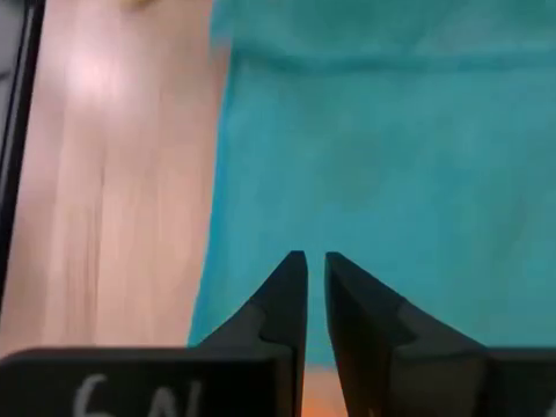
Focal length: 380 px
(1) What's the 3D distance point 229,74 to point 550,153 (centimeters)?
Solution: 19.3
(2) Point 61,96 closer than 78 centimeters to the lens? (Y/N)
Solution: Y
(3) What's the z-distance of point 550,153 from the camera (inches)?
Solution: 6.7
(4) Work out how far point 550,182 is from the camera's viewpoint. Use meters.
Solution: 0.167
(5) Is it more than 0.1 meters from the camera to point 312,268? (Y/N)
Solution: Y
